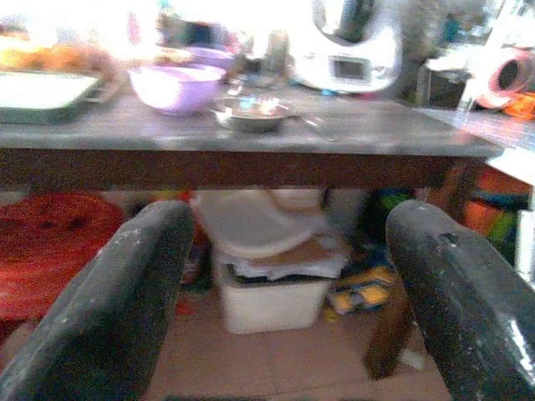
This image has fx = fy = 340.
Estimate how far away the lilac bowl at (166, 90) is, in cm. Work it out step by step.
Physical span ~ 13.3 cm
Endpoints: (134, 89), (217, 92)
Span in the image = sqrt((217 - 134)**2 + (92 - 89)**2) = 83 px
Depth = focal length * physical span / span in the image = 340 * 13.3 / 83 = 54.5 cm
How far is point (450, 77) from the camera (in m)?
0.98
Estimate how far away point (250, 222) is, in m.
1.03
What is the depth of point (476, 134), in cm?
65.5
